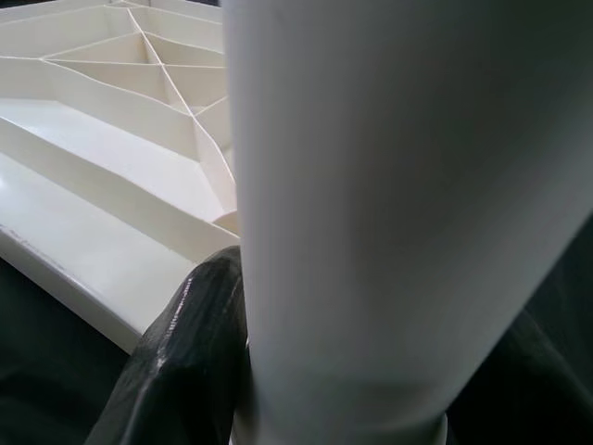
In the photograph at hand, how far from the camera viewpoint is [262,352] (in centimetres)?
6.1

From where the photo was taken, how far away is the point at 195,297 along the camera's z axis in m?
0.063

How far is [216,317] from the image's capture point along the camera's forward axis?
61 mm

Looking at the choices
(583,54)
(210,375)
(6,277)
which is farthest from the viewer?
(6,277)

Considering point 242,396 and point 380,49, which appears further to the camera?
point 242,396

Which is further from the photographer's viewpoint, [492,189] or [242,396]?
[242,396]

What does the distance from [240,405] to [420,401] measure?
0.032 meters

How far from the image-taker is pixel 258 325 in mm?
60

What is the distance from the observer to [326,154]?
45mm

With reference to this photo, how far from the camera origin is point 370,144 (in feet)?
0.143

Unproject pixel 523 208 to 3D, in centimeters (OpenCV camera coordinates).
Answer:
(2.9, -0.1, 4.8)

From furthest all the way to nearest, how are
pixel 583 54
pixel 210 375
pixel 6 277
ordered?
pixel 6 277 → pixel 210 375 → pixel 583 54

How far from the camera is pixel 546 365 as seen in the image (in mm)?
56

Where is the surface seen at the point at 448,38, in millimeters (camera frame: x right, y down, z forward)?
(15, -18, 37)

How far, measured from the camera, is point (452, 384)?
58 millimetres

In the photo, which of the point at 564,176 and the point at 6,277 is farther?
the point at 6,277

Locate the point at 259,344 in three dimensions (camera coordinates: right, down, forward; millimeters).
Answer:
(-6, 21, 61)

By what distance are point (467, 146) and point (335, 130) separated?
0.015m

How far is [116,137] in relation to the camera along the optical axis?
0.712 ft

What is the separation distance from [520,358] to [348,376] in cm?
2.7
